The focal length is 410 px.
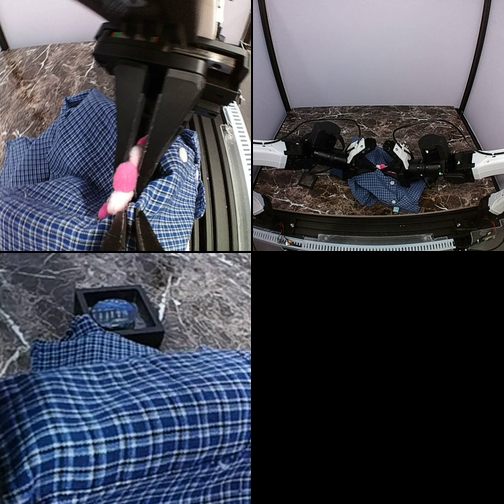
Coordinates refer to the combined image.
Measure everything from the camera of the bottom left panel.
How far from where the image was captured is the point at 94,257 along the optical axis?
469 millimetres

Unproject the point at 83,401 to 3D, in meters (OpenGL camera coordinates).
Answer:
(-0.012, -0.007, -0.115)

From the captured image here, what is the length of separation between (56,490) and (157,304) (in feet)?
1.134

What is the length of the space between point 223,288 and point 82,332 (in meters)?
0.206

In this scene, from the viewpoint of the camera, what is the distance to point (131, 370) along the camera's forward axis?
13.7 centimetres

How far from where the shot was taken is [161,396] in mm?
126

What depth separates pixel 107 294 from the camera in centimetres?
40.2

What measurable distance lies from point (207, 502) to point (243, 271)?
414 mm

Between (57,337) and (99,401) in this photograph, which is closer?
(99,401)

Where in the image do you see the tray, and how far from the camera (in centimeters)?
(119, 312), 38.3 centimeters

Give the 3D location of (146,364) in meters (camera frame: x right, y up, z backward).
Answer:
(0.007, 0.005, -0.142)

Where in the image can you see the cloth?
(179, 439)

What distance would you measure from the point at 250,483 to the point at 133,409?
0.064 m

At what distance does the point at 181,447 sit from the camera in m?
0.123

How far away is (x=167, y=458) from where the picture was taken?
12.1 cm

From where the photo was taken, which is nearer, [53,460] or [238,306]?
[53,460]

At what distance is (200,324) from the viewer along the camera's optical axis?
418mm

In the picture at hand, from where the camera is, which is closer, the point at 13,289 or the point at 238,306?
the point at 13,289

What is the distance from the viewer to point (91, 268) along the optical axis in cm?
45.4
